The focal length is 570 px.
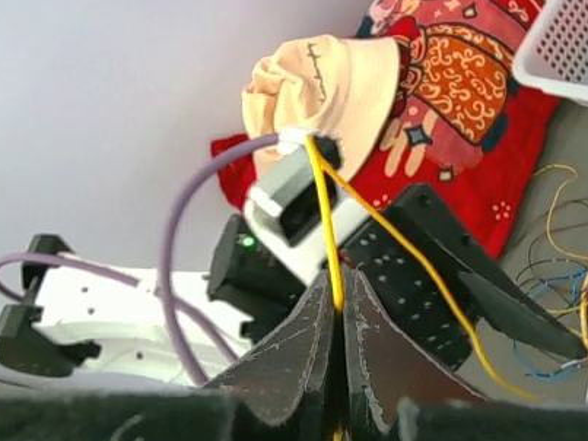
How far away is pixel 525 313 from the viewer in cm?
27.7

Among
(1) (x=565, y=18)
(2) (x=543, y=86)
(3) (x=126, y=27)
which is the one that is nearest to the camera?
(2) (x=543, y=86)

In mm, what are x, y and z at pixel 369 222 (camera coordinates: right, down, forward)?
(42, 1, 316)

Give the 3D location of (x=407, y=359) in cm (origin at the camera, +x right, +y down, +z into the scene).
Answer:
(1.8, 2.1, 8.7)

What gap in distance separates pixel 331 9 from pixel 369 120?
0.993 feet

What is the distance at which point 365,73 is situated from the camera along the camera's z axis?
688 mm

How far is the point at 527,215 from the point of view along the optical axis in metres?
0.66

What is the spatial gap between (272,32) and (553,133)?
0.43 meters

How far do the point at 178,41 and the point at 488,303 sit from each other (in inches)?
24.98

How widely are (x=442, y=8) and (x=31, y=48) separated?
1.664 ft

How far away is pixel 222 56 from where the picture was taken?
2.743 ft

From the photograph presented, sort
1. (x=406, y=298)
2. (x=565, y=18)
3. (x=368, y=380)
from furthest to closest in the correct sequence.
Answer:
(x=565, y=18)
(x=406, y=298)
(x=368, y=380)

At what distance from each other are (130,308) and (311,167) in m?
0.24

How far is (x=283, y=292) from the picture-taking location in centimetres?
37.7

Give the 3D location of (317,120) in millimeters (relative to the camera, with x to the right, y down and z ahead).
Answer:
(29, -118, 674)

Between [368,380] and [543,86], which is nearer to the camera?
[368,380]

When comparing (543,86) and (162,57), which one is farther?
(162,57)

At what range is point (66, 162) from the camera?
0.79 meters

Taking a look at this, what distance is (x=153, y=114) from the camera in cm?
82.2

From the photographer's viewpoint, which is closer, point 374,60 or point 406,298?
point 406,298

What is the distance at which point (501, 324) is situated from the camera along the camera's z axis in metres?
0.31

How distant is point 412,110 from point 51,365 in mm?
462

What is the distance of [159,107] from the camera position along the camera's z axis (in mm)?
821
